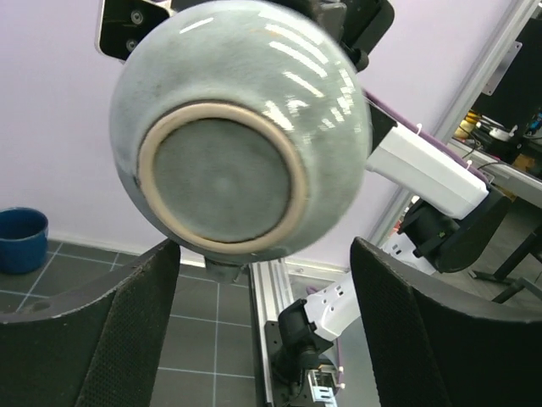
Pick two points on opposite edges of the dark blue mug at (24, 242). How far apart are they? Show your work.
True size ≈ 11.7 cm
Edge pixels: (24, 208), (24, 273)
Size in the image = 273 - 208 = 65 px
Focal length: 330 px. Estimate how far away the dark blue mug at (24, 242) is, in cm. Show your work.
Depth = focal length · true size / size in the image = 330 · 11.7 / 65 = 59.4 cm
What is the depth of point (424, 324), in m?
0.081
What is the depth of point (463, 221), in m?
0.414
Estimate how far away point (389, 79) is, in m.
0.655
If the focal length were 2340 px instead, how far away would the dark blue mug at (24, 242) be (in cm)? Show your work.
Depth = focal length · true size / size in the image = 2340 · 11.7 / 65 = 421.2 cm
